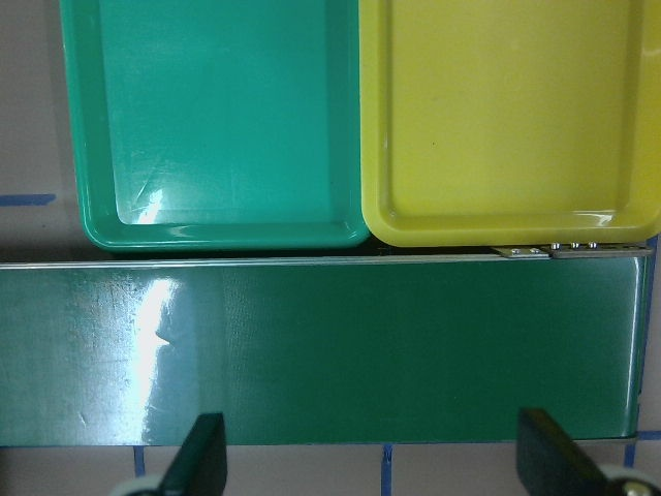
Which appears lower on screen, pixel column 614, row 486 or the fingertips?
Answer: Pixel column 614, row 486
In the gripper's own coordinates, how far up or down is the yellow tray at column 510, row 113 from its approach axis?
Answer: Up 5.7 inches
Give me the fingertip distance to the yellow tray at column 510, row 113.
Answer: Approximately 13.3 inches
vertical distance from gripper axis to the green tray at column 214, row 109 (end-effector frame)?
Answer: Up 5.9 inches
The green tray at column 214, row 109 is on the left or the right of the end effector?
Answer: Left
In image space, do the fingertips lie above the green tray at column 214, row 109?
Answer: No
